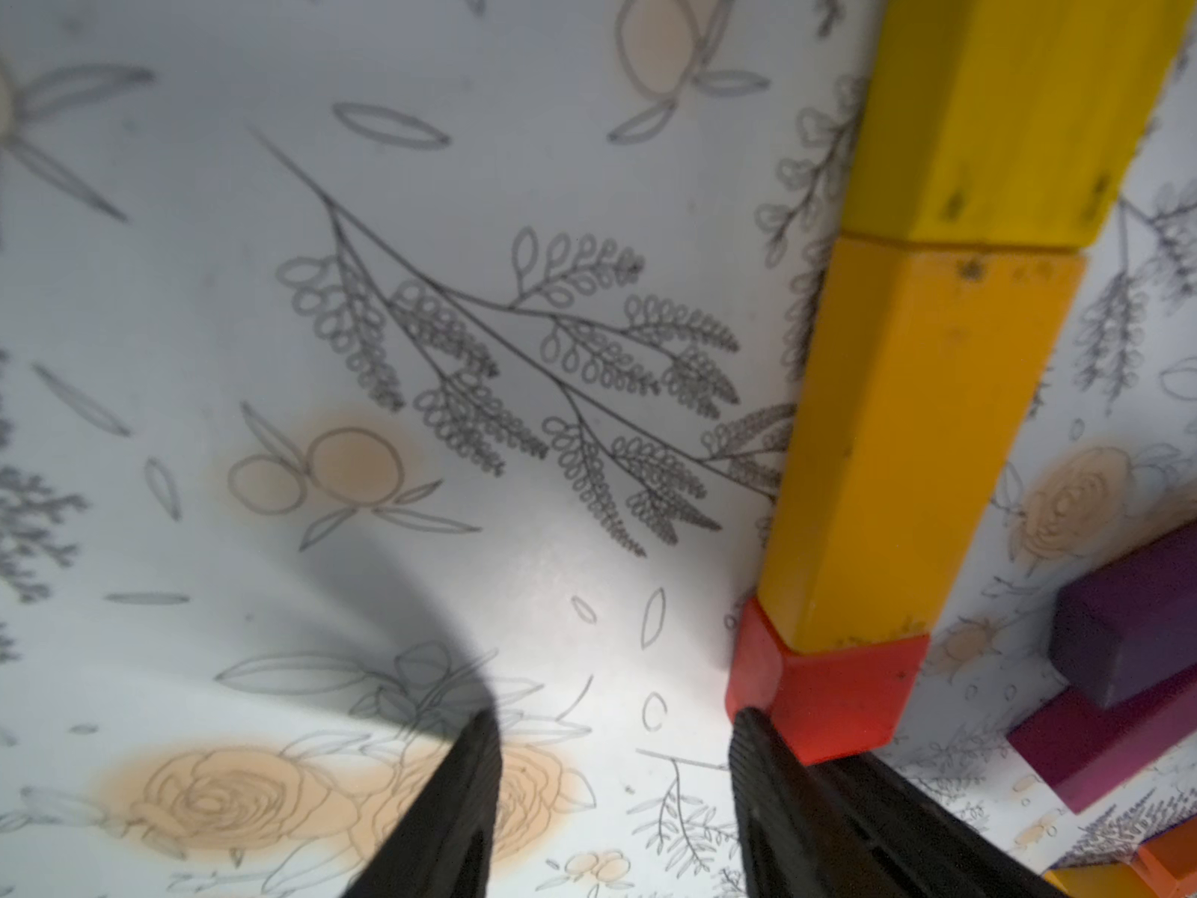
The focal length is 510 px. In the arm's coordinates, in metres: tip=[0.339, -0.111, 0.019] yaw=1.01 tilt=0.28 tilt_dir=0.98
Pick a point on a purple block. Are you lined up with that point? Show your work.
Purple block: at (1190, 592)
Going straight down, the gripper lands at: (603, 707)
Error right in the picture ≈ 0.129 m
Error up in the picture ≈ 0.010 m
Picture right, in the arm's axes = (cos(yaw), sin(yaw)) = (cos(1.01), sin(1.01)) = (0.532, 0.847)
Picture up, in the arm's axes = (-sin(yaw), cos(yaw)) = (-0.847, 0.532)
Move = error right * picture right + error up * picture up = 0.129 * (0.532, 0.847) + 0.010 * (-0.847, 0.532) = (0.060, 0.115) m
Target = tip + move = (0.339, -0.111) + (0.060, 0.115) = (0.399, 0.004) m
Distance to move = sqrt(0.060^2 + 0.115^2) = 0.130 m
Lined up (within 0.02 m)? 0.130 >= 0.02, so no
